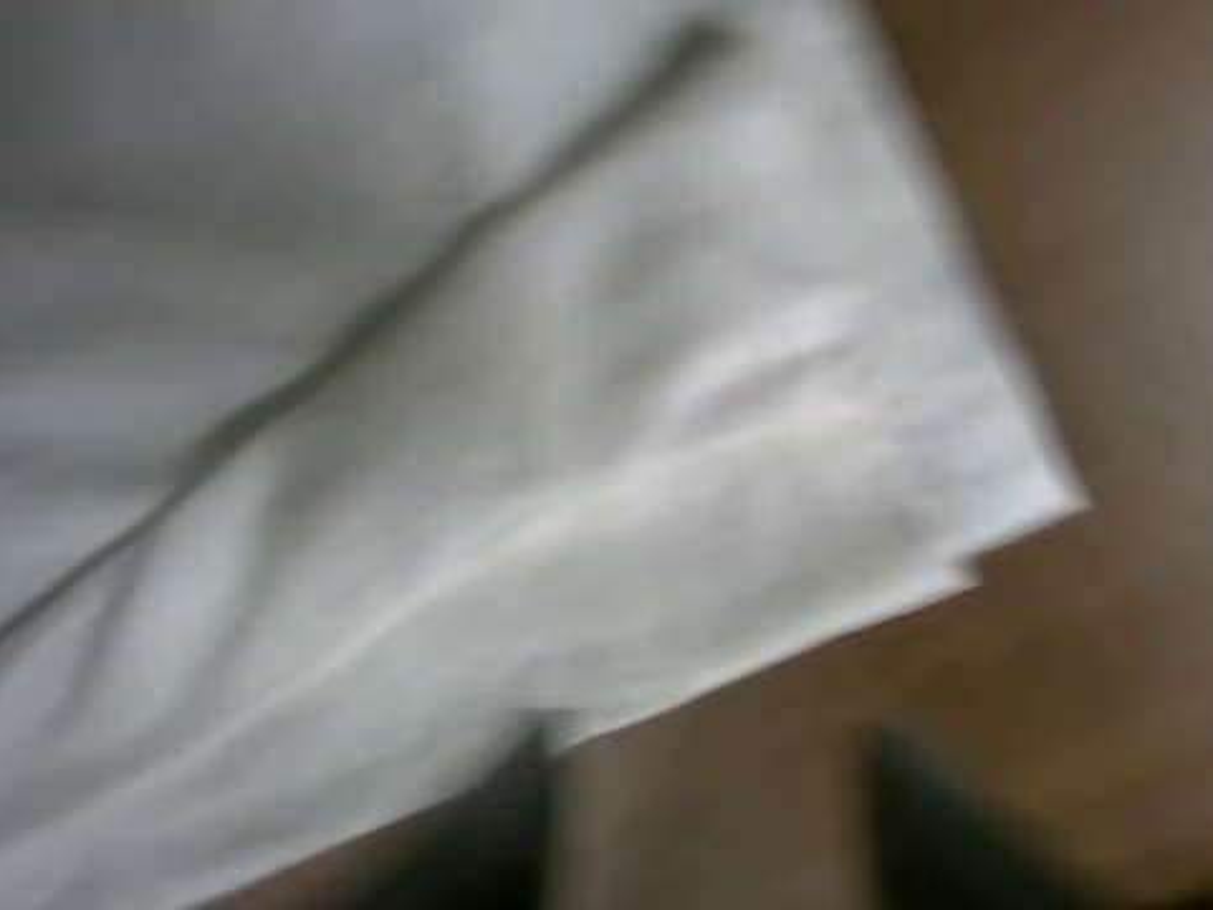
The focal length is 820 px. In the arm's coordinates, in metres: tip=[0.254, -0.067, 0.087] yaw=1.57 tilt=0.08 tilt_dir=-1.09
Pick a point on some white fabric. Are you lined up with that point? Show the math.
White fabric: pixel (673, 451)
Spot straight below the gripper: (746, 409)
Offset right in the picture: about -0.017 m
Offset up in the picture: about -0.012 m
Picture right, in the arm's axes = (cos(yaw), sin(yaw)) = (cos(1.57), sin(1.57)) = (0.001, 1.000)
Picture up, in the arm's axes = (-sin(yaw), cos(yaw)) = (-1.000, 0.001)
Move = offset right * picture right + offset up * picture up = -0.017 * (0.001, 1.000) + (-0.012) * (-1.000, 0.001) = (0.012, -0.017) m
New position = tip + move = (0.254, -0.067) + (0.012, -0.017) = (0.266, -0.084) m
Length of the move = sqrt(0.012^2 + (-0.017)^2) = 0.021 m
Lined up (within 0.02 m)? 0.021 >= 0.02, so no
